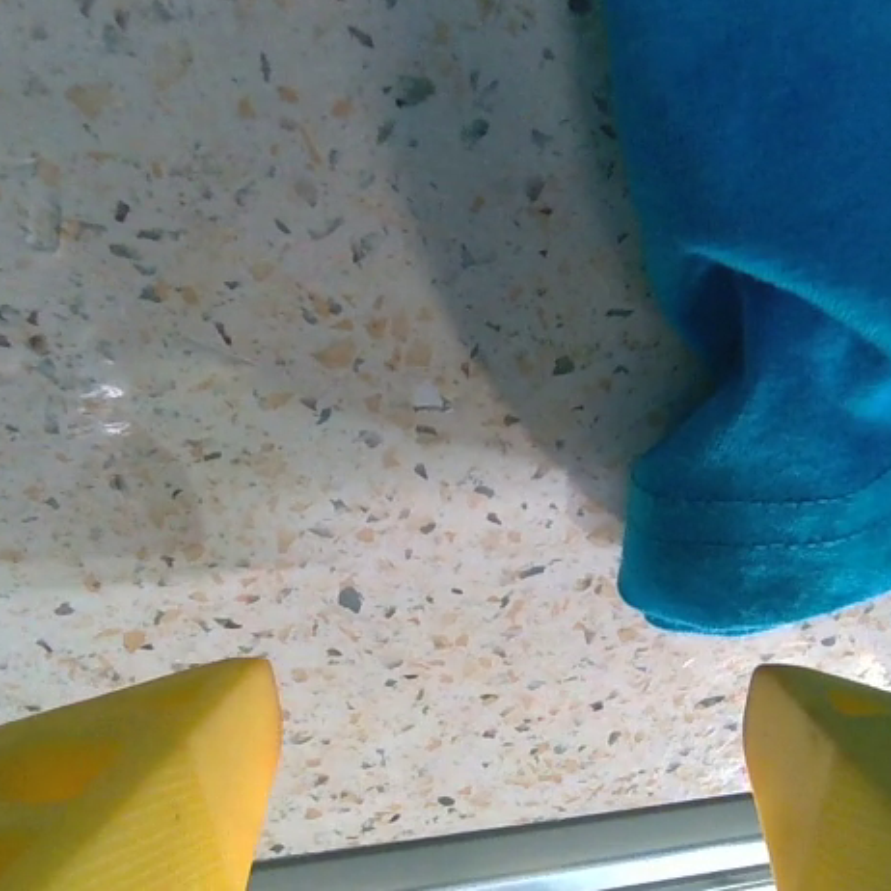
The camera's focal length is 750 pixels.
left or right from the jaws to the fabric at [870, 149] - Right
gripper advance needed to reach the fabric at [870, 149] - 2 centimetres
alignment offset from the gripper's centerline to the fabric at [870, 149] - Right 4 centimetres, then up 6 centimetres
